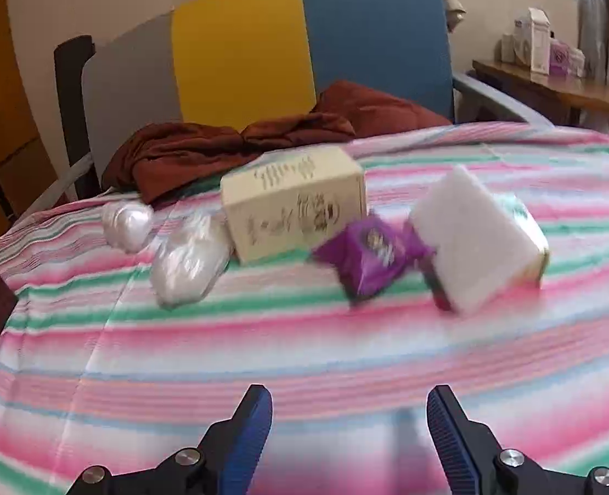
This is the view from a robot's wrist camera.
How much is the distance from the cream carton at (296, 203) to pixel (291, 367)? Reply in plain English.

I'd say 10.7cm.

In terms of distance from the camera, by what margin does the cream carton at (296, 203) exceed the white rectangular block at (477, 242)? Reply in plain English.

About 5.1cm further away.

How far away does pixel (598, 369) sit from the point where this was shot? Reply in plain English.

11.7cm, roughly.

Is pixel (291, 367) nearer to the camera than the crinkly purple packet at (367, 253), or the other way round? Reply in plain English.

Pixel (291, 367) is nearer the lens.

